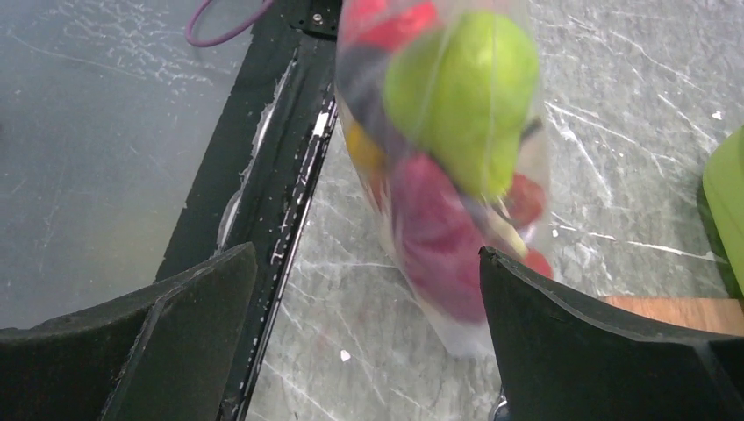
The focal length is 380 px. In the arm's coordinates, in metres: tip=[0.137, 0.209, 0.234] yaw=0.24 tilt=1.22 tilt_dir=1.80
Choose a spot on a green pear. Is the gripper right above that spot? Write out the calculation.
Green pear: pixel (463, 74)
Going straight down, the gripper lands at: (369, 309)
Gap right in the image ≈ 0.043 m
Gap up in the image ≈ 0.078 m
Image right, in the arm's axes = (cos(yaw), sin(yaw)) = (cos(0.24), sin(0.24)) = (0.971, 0.238)
Image up, in the arm's axes = (-sin(yaw), cos(yaw)) = (-0.238, 0.971)
Move = gap right × image right + gap up × image up = 0.043 × (0.971, 0.238) + 0.078 × (-0.238, 0.971) = (0.023, 0.086) m
Goal = tip + move = (0.137, 0.209) + (0.023, 0.086) = (0.160, 0.295) m
Length of the move = √(0.023² + 0.086²) = 0.089 m
Lined up (within 0.02 m)? 0.089 ≥ 0.02, so no
